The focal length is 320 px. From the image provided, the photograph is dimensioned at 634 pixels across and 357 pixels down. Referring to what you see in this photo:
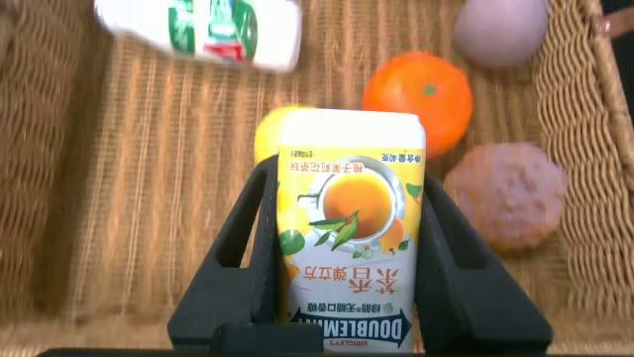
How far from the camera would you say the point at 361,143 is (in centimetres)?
9.8

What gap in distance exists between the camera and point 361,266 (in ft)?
0.326

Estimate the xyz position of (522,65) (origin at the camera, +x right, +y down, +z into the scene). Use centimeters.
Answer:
(18.4, -10.2, 28.2)

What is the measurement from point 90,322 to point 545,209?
0.295 meters

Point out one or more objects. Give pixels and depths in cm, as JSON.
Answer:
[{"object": "carton", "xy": [350, 223], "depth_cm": 9.8}]

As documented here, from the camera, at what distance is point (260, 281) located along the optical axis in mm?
86

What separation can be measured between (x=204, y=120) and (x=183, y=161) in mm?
36

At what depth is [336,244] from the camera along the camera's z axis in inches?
3.88

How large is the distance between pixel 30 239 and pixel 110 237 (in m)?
0.046

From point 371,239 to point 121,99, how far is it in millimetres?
246

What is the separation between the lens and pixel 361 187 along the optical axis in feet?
0.320

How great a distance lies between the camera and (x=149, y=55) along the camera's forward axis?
26.3 cm

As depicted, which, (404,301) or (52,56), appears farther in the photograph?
(52,56)

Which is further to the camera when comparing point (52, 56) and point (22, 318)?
point (52, 56)

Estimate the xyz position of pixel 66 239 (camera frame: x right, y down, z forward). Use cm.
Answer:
(-17.6, 4.1, 22.6)

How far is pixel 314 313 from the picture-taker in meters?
0.100

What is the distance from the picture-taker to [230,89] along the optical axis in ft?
0.857

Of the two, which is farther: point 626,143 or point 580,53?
point 580,53
